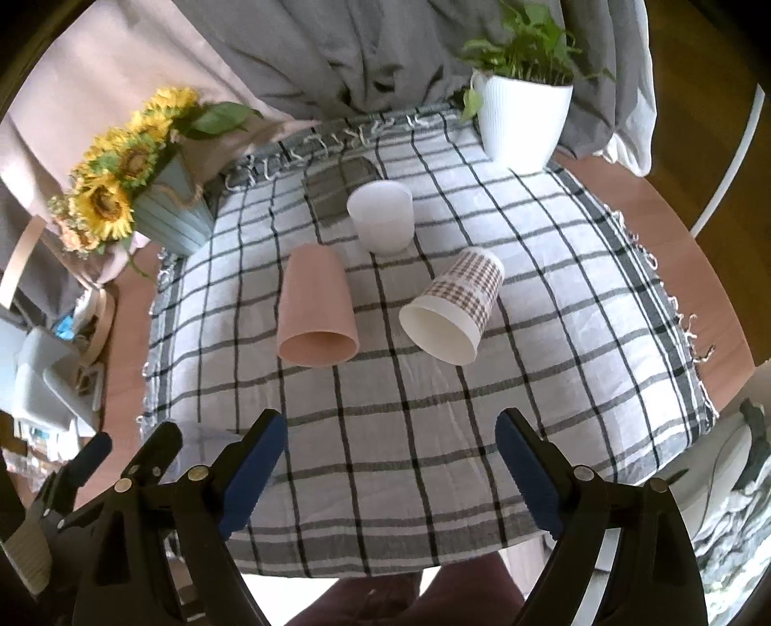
camera to the white plant pot distance pls
Use cm.
around 27.7 cm

For the log: distance between the white cup seen at 380,216 and the checked cloth seen at 553,337 in cm?
around 20.8 cm

What size is the plaid paper cup seen at 456,306 along its longest edge in cm?
around 10.5 cm

What's the depth of the checked cloth in this frame in cm?
around 25.9 cm

Grasp planning: width of the plaid paper cup seen at 456,306 in cm?
around 5.8 cm

